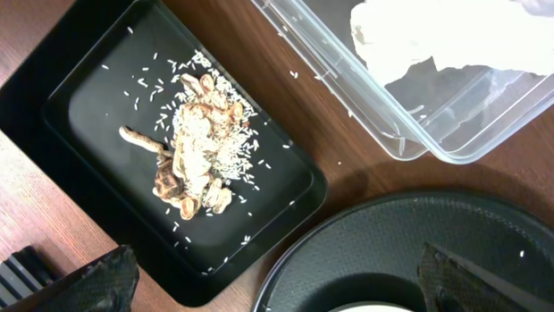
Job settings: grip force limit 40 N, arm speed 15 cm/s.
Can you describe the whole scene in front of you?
A black rectangular tray sits at an angle on a brown wood-grain surface, holding a pile of small white rice-like grains mixed with pale and brown pieces. At the upper right is a clear plastic container with something white and crumpled in it, and a few grains lie loose on the surface. At the lower right is part of a round black object with something white at the bottom edge, and dark gripper parts show along the bottom of the view.
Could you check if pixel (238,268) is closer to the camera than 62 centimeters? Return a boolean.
True
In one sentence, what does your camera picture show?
It shows a black tray with a pile of rice-like grains and pale pieces on a wooden surface, beside a clear plastic container and a round black object.
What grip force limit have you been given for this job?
40 N
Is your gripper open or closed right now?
Open
